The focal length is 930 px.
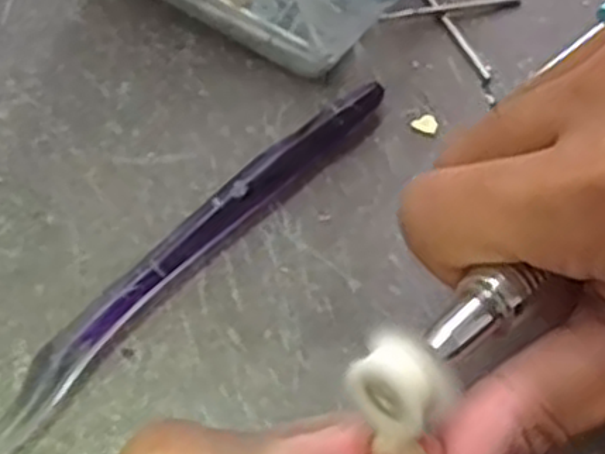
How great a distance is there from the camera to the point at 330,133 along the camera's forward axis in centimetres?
24.6

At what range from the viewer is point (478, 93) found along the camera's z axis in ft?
0.86

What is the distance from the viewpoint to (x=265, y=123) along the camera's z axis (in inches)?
10.19

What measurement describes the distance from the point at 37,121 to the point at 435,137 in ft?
0.36

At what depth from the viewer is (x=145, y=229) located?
248 millimetres

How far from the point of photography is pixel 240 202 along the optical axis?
9.39 inches

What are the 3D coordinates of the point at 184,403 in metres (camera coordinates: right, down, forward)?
(-0.029, 0.043, 0.232)

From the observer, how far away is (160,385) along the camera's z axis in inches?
9.19

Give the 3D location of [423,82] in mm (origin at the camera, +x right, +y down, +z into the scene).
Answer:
(35, -41, 264)

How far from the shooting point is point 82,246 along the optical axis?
0.809 ft

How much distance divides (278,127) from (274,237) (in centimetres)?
3.2

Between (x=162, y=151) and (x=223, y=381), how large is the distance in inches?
2.57

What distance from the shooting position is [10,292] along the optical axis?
0.793 feet

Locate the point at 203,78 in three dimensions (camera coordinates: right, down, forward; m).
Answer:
(-0.028, -0.042, 0.264)

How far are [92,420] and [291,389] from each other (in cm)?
4.9

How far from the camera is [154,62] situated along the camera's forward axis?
265 mm
